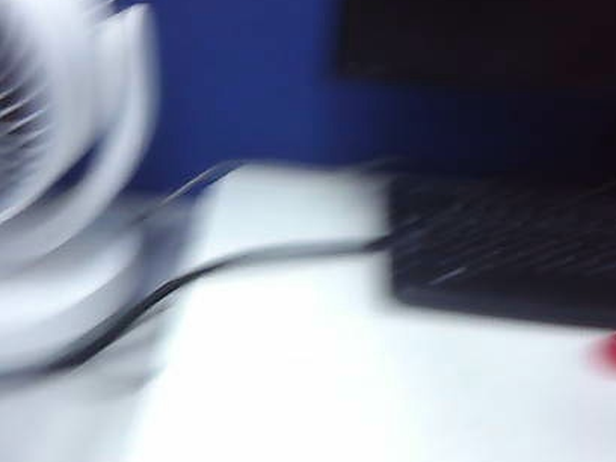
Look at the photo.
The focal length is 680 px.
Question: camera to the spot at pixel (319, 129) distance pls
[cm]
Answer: 70.4 centimetres

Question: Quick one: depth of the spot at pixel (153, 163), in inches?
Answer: 28.7 inches

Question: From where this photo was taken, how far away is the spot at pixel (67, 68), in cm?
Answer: 42.2 centimetres

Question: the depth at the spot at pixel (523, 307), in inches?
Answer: 19.6 inches

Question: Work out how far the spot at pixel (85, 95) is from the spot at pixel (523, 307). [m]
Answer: 0.337 metres

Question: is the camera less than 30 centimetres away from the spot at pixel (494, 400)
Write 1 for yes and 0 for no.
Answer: 0

